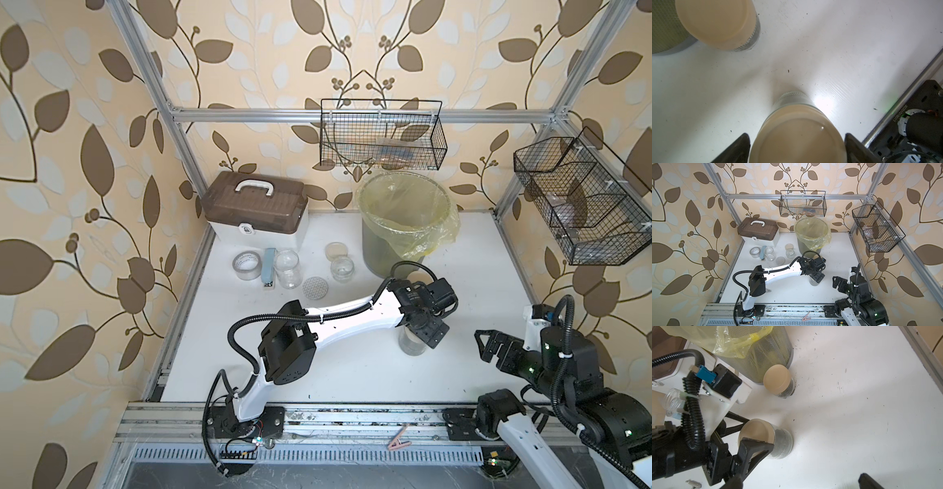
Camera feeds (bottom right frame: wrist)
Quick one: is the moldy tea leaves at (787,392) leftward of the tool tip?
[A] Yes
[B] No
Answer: A
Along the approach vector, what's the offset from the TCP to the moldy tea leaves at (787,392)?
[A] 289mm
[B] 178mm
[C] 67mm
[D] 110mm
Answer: A
